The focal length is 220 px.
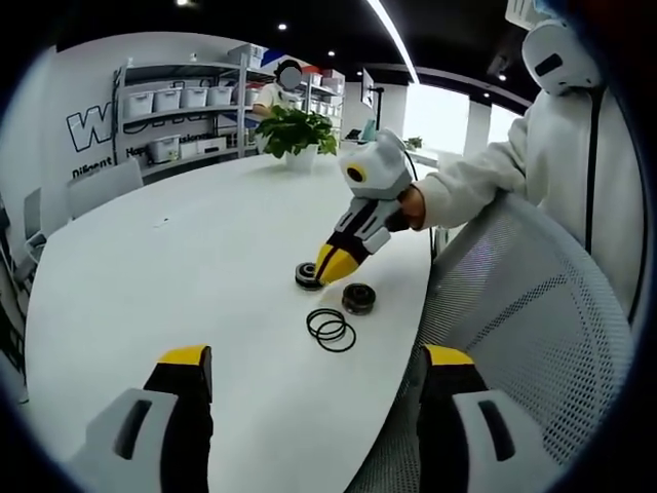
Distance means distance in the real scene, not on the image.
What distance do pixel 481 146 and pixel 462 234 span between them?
572.8 centimetres

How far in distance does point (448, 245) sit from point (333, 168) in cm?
81.0

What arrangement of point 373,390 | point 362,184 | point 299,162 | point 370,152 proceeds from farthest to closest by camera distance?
1. point 299,162
2. point 362,184
3. point 370,152
4. point 373,390

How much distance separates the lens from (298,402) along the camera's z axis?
0.164 metres

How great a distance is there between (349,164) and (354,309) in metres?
0.177

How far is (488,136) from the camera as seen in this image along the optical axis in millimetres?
3709

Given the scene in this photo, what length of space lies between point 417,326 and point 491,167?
27.5cm

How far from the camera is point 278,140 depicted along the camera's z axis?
829 millimetres

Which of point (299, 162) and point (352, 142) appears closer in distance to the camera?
point (299, 162)

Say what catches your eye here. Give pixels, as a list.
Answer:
- rings (331, 328)

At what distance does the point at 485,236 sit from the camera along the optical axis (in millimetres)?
276

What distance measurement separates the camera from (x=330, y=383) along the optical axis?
0.183 metres

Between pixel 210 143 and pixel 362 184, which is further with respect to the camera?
pixel 210 143

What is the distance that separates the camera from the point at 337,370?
0.196m

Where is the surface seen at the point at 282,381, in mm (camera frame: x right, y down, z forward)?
(-42, 127, 181)

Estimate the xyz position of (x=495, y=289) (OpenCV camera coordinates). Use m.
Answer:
(0.203, 0.046, 0.200)

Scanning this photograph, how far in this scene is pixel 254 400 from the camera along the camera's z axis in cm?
16.0

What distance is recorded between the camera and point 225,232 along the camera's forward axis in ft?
1.388
